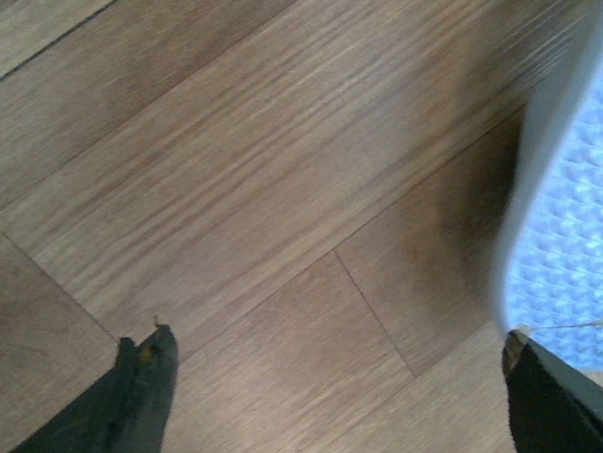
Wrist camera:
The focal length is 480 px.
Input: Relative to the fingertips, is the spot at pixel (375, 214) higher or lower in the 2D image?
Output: In the 2D image, the spot at pixel (375, 214) appears higher than the fingertips.
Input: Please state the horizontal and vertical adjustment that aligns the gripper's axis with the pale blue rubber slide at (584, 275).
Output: It's 12.7cm right and 5.3cm down in the gripper's frame.
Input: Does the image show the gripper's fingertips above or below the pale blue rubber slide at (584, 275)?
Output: The gripper's fingertips appear below the pale blue rubber slide at (584, 275) in the image.
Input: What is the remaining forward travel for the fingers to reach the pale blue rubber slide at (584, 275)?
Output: 10.5cm in the pointing direction.
